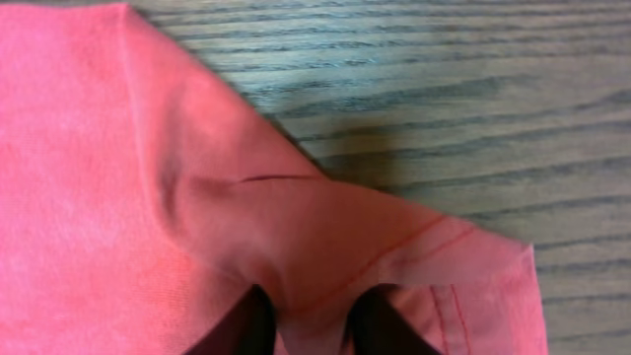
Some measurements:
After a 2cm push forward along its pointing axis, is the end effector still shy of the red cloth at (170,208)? no
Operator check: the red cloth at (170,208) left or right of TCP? left
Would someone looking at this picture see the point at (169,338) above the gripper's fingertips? no
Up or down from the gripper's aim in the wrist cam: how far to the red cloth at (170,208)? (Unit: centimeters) up 2.4cm
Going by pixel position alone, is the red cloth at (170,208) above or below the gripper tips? above
